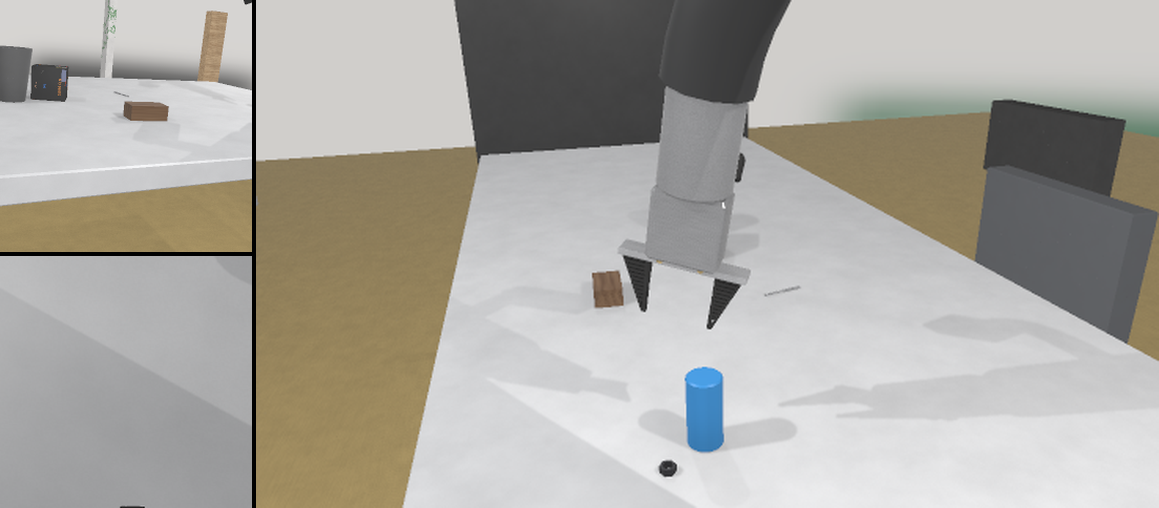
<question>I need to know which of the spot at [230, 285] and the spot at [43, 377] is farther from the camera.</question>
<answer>spot at [43, 377]</answer>
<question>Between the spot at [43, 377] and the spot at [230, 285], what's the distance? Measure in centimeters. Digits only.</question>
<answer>8</answer>
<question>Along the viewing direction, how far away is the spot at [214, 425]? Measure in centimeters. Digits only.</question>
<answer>26</answer>
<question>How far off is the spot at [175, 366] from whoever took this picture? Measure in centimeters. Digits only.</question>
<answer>26</answer>
